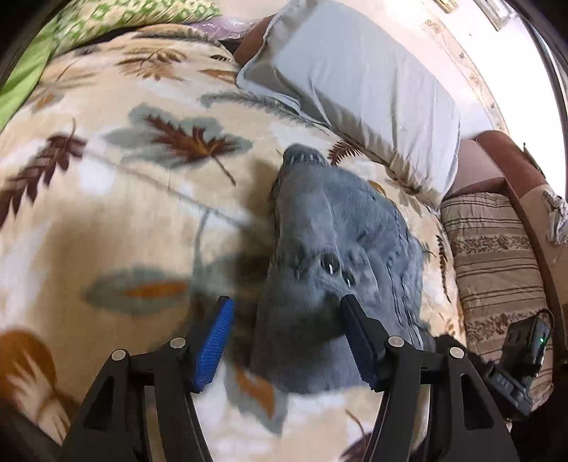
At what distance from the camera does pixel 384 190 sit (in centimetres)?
43.1

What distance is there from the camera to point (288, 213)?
5.75 inches

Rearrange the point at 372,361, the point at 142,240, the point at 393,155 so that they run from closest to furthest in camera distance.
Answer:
the point at 372,361 < the point at 142,240 < the point at 393,155

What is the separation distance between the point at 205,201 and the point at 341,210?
114 mm

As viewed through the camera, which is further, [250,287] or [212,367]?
[250,287]

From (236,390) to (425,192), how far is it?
0.615m

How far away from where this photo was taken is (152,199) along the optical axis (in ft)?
0.503

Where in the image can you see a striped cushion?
(497, 256)

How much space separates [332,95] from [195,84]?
25.3cm

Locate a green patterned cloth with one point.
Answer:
(106, 21)

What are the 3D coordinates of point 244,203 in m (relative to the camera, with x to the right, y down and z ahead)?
(-0.039, -0.037, 0.207)

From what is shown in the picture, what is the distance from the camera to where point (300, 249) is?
0.130 m

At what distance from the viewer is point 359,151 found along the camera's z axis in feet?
1.502

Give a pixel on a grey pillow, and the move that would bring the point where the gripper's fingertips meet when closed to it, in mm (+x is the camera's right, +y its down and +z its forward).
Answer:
[355, 82], offset (142, -362, 222)

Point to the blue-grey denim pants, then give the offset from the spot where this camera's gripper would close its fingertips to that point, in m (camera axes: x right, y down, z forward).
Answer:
[337,256], offset (0.033, -0.026, 0.007)

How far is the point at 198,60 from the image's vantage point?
12.12 inches

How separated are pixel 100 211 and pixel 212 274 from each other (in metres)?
0.102

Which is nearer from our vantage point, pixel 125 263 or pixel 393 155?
pixel 125 263

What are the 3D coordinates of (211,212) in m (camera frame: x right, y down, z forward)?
(-0.064, -0.025, 0.180)

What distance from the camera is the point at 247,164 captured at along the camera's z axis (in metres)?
0.236

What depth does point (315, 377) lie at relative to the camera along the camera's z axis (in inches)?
4.16
